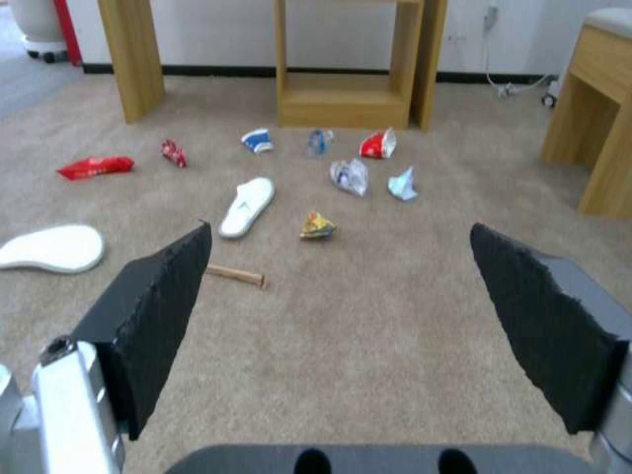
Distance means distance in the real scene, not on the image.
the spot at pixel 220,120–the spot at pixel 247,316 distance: 97 centimeters.
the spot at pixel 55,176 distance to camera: 108 centimeters.
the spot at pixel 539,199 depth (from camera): 104 centimeters.
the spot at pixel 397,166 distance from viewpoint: 117 centimeters.
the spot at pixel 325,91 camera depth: 145 centimeters.
